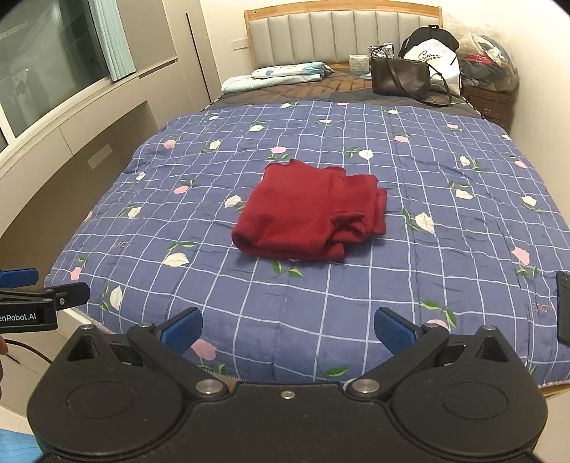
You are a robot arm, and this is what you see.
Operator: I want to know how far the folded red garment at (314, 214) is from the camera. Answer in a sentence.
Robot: The folded red garment at (314, 214) is at a depth of 48.7 centimeters.
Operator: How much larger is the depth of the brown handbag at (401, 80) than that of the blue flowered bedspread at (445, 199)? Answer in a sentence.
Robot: Subtracting the depth of the blue flowered bedspread at (445, 199) from that of the brown handbag at (401, 80) gives 51.2 centimeters.
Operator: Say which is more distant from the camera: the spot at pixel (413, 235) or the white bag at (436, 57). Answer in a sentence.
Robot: For the spot at pixel (413, 235) versus the white bag at (436, 57), the deeper object is the white bag at (436, 57).
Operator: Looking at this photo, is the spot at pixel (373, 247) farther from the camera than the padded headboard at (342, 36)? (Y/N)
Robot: N.
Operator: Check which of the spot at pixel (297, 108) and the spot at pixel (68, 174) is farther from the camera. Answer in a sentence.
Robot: In terms of distance to the camera, between the spot at pixel (297, 108) and the spot at pixel (68, 174) the larger belongs to the spot at pixel (68, 174).
